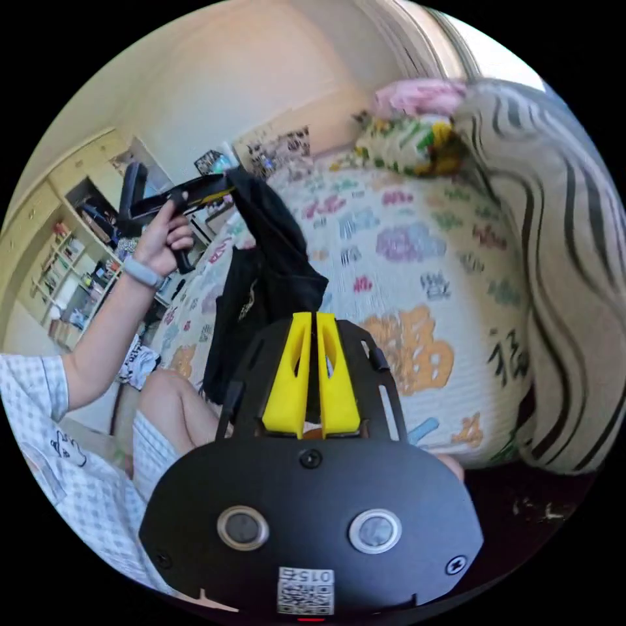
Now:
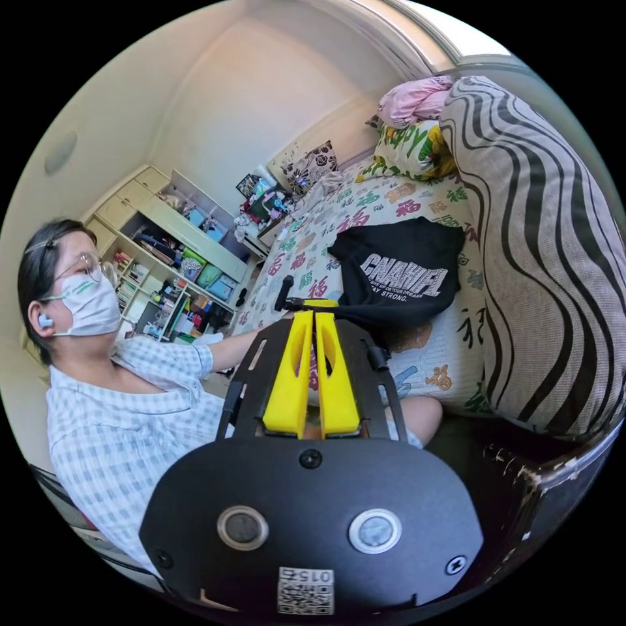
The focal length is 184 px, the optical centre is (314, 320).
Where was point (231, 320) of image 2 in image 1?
[164, 315]
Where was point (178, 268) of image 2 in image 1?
[114, 248]
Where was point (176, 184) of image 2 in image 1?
[134, 152]
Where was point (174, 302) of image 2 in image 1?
[103, 288]
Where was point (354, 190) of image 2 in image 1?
[326, 177]
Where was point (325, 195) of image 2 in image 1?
[291, 180]
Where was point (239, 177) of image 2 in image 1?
[200, 152]
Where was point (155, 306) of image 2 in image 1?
[84, 291]
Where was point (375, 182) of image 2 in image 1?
[353, 171]
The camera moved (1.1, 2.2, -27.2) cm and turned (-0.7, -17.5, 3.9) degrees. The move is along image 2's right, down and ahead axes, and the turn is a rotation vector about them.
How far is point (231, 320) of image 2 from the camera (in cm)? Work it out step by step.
Match in image 1: (164, 315)
Lens distortion: too large to triangulate
Estimated depth: about 309.5 cm
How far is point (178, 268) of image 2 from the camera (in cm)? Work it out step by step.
Match in image 1: (114, 248)
Lens distortion: too large to triangulate
Estimated depth: about 262.9 cm
